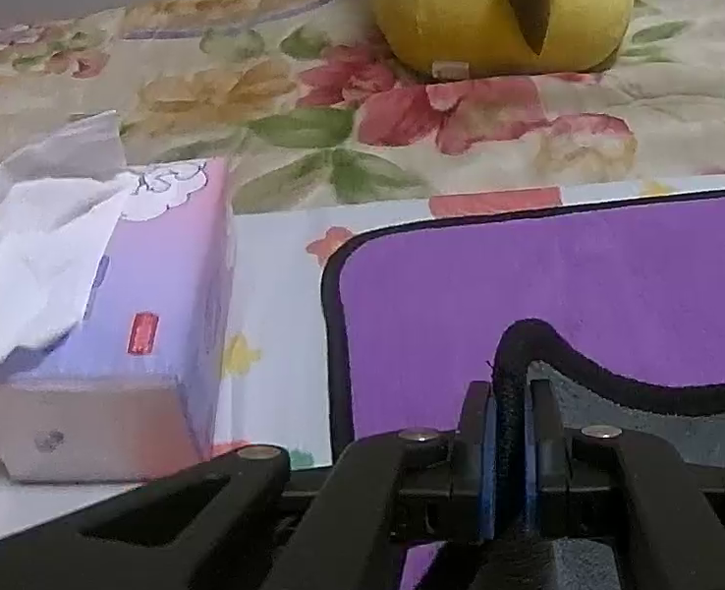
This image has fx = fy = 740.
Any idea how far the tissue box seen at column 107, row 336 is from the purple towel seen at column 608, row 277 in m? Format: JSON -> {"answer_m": 0.228}
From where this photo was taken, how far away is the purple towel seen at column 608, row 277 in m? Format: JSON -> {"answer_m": 0.337}
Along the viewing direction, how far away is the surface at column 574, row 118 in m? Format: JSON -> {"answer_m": 0.524}
